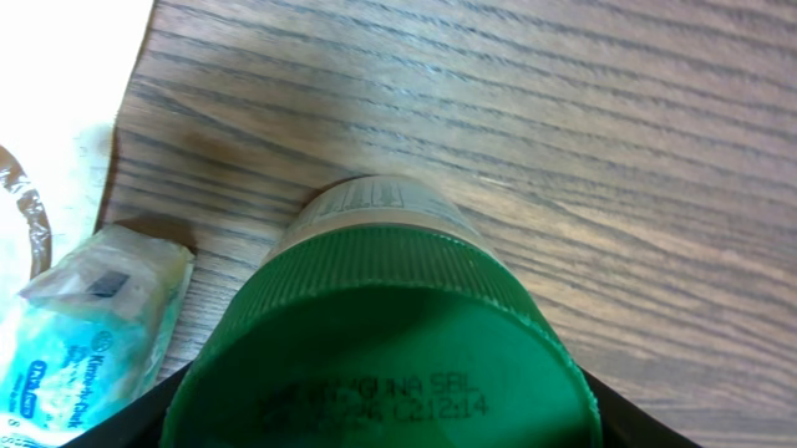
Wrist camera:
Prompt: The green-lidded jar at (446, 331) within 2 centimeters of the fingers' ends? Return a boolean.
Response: False

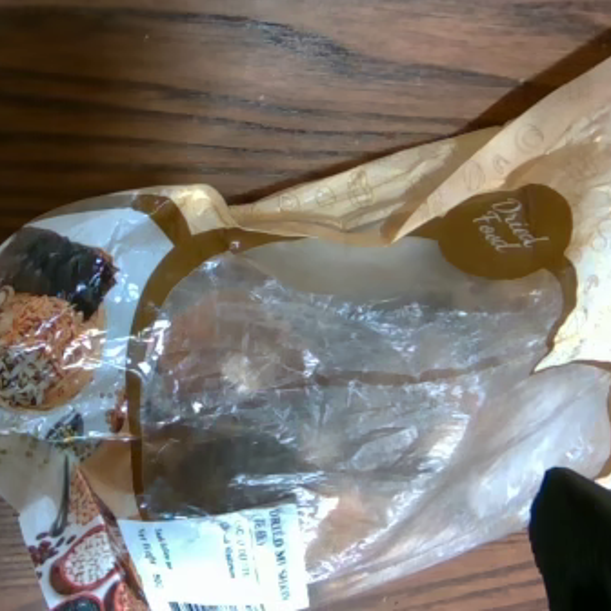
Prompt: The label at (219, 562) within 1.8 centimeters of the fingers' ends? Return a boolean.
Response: False

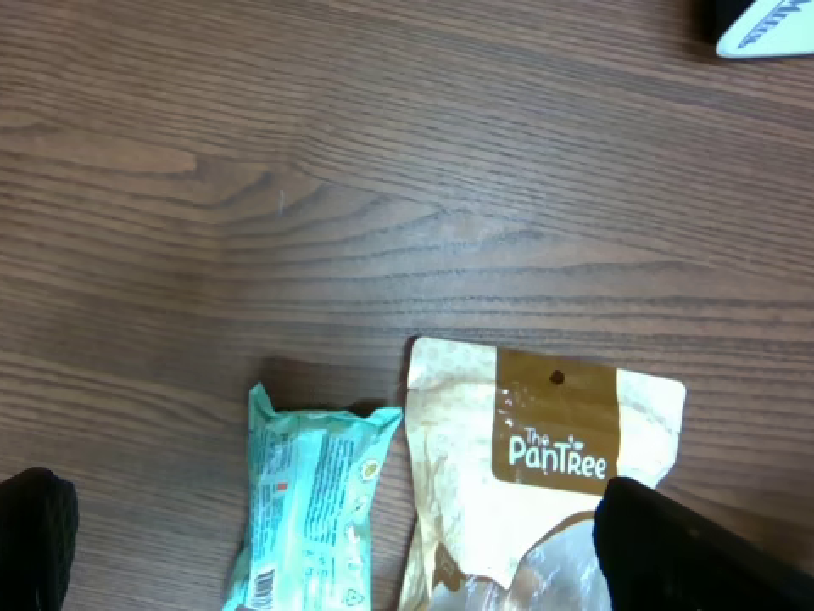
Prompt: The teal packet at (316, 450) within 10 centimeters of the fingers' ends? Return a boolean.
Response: False

